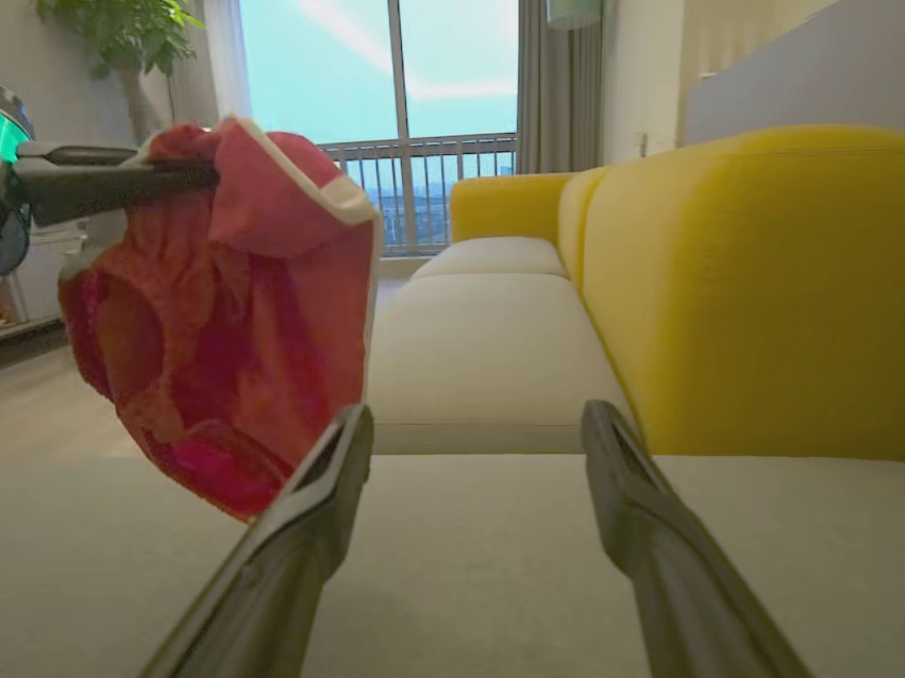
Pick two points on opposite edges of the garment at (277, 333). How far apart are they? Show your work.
Real span ≈ 13.6 cm
Opposite edges: (124, 235), (362, 387)
Span in pixels = √((362 - 124)² + (387 - 235)²) = 282 px
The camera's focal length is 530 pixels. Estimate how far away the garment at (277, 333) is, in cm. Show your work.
Depth = focal length · real span / span in pixels = 530 · 13.6 / 282 = 25.6 cm
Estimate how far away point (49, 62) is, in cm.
274.5
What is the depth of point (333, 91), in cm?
395.9
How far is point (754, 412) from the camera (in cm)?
60.8
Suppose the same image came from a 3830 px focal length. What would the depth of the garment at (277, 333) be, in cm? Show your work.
Depth = focal length · real span / span in pixels = 3830 · 13.6 / 282 = 184.7 cm
